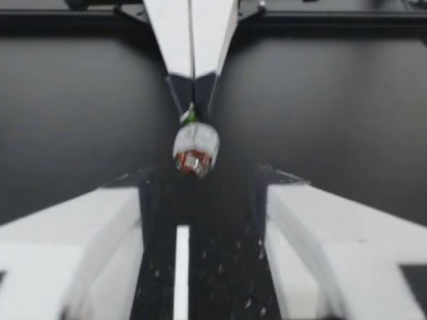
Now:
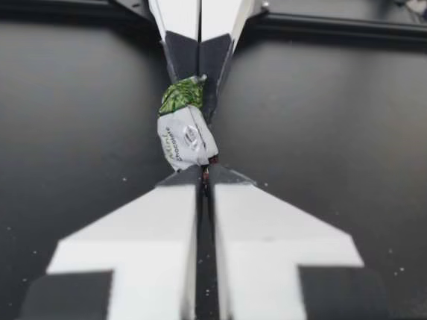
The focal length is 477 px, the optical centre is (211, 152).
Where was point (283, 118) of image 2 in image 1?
[287, 109]
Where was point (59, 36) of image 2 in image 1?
[70, 48]
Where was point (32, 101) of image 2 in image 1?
[50, 109]
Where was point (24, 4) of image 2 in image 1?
[34, 20]
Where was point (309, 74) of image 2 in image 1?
[309, 66]
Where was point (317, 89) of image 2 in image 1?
[318, 80]
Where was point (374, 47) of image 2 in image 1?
[370, 36]
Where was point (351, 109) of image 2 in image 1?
[351, 96]
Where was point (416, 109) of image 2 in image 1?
[413, 92]
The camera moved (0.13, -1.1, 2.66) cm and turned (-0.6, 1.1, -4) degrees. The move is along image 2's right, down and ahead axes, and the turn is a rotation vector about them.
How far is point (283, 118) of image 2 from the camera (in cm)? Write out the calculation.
In image 1: (287, 109)
Lens distortion: small
Corrected for the turn = (287, 109) rotated by (0.6, -1.1, 4) degrees = (281, 109)
Parallax in y = 109 - 118 = -9 px, too small to triangulate
Depth by eye ≈ 46.5 cm
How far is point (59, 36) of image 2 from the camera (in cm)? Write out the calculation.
In image 1: (70, 48)
Lens distortion: small
Corrected for the turn = (70, 48) rotated by (0.6, -1.1, 4) degrees = (67, 32)
Parallax in x = 67 - 59 = 8 px, too small to triangulate
Depth by eye ≈ 54.5 cm
